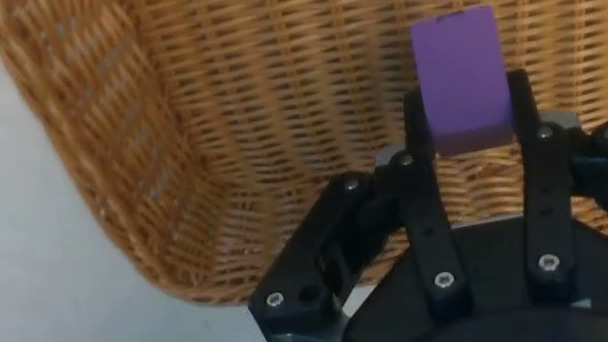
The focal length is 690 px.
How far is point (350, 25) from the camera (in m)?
0.299
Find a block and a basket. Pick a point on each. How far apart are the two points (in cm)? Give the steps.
Block: pixel (460, 79), depth ≈ 20.6 cm
Basket: pixel (229, 90), depth ≈ 31.9 cm
Difference in the image plane ≈ 9.2 cm
Depth difference = 31.9 − 20.6 = 11.3 cm
Straight-line distance = √(difference in the image plane² + depth difference²) = √(9.2² + 11.3²) = 14.6 cm
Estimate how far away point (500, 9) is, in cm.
29.3
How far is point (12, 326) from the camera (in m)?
0.446
